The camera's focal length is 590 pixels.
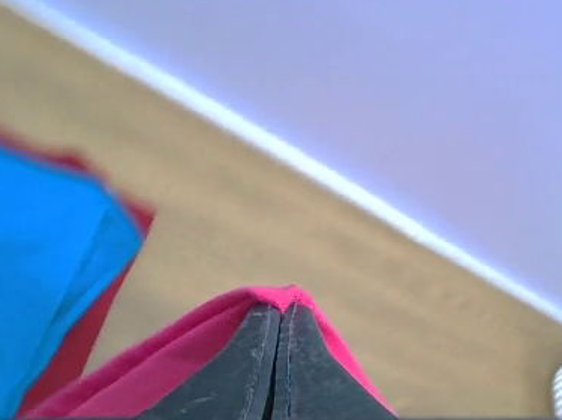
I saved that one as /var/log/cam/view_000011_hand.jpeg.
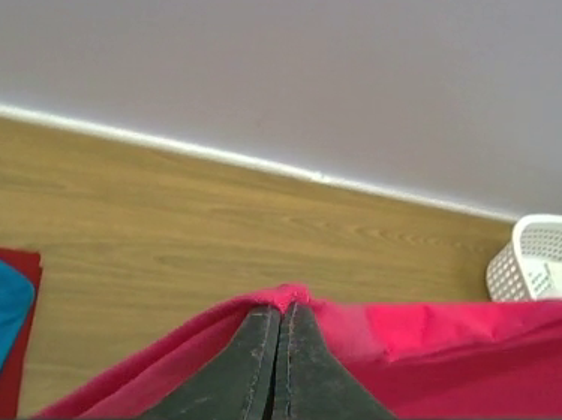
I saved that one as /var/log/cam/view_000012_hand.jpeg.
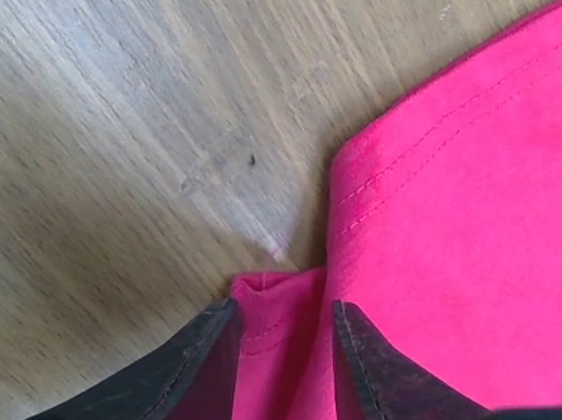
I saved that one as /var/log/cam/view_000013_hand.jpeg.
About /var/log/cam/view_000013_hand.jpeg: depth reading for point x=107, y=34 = 13.9 centimeters
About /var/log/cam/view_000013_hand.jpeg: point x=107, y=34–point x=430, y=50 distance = 9.2 centimeters
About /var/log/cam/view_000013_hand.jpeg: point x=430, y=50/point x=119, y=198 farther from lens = point x=430, y=50
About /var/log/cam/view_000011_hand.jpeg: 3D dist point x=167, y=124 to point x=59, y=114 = 10.6 centimeters
